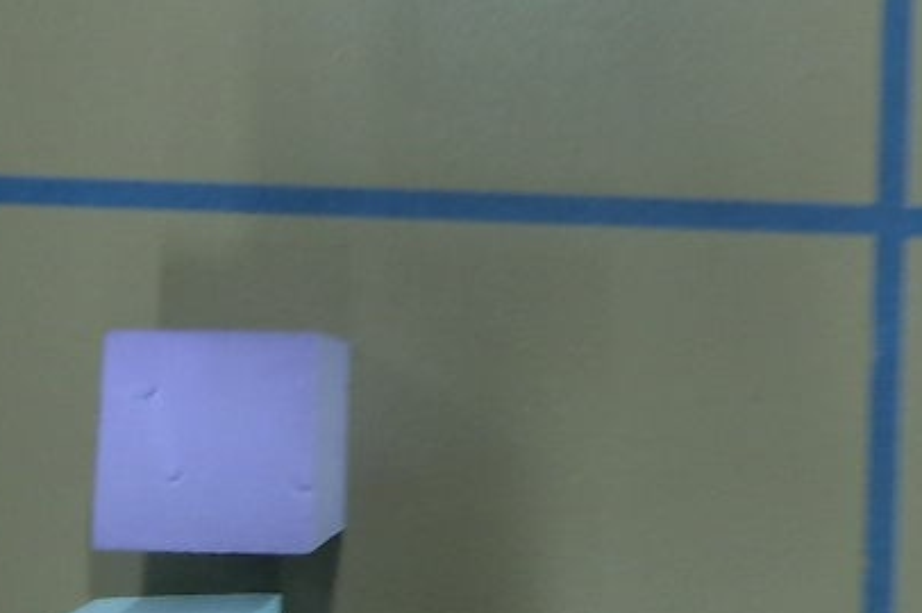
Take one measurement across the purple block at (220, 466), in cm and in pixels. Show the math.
Physical size ~ 6.0 cm
Edge pixels: (218, 553), (224, 332)
Size in pixels = sqrt((224 - 218)**2 + (553 - 332)**2) = 221 px
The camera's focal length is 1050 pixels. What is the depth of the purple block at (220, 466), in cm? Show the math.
Depth = focal length * physical size / size in pixels = 1050 * 6.0 / 221 = 28.5 cm
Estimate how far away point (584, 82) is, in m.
0.35
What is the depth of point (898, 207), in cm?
34.5
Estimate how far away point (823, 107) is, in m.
0.35
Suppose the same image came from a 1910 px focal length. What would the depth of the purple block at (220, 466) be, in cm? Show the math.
Depth = focal length * physical size / size in pixels = 1910 * 6.0 / 221 = 51.9 cm
